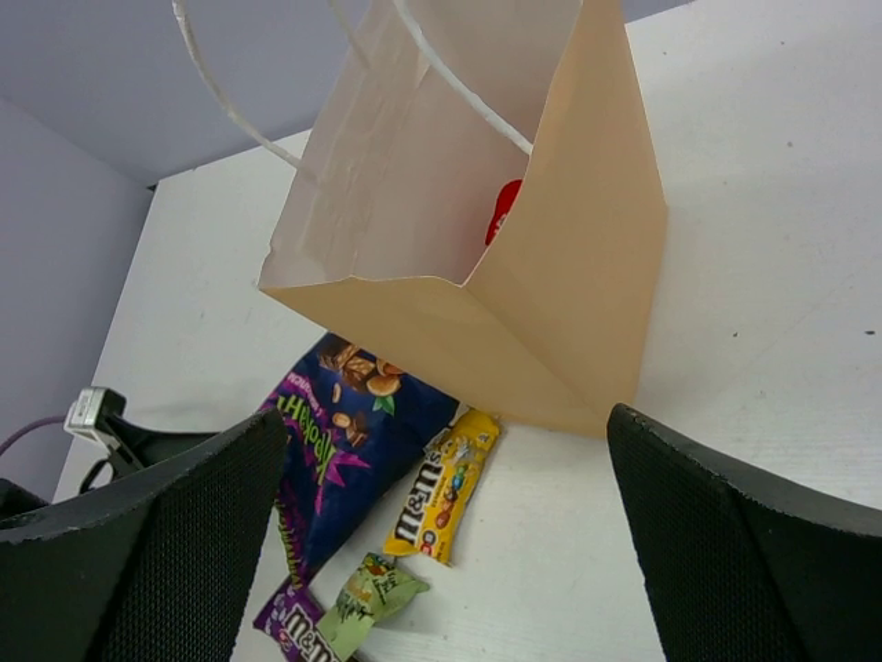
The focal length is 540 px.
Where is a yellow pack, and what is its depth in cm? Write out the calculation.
Location: (438, 495)
Opposite edges: (416, 476), (469, 496)
Size in pixels = √((469 − 416)² + (496 − 476)²) = 57 px
Physical size ≈ 4.9 cm
Depth = focal length × physical size / size in pixels = 540 × 4.9 / 57 = 46.4 cm
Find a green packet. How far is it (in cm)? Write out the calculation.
Location: (378, 589)
Opposite edges: (323, 636), (400, 569)
Size in pixels = √((400 − 323)² + (636 − 569)²) = 102 px
Physical size ≈ 8.1 cm
Depth = focal length × physical size / size in pixels = 540 × 8.1 / 102 = 42.9 cm
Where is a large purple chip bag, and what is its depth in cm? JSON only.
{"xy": [363, 419], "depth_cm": 44.2}
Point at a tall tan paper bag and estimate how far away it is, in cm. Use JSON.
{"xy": [528, 327], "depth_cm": 24.1}
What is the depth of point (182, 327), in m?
0.730
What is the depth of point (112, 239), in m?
0.882
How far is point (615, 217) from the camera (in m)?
0.313
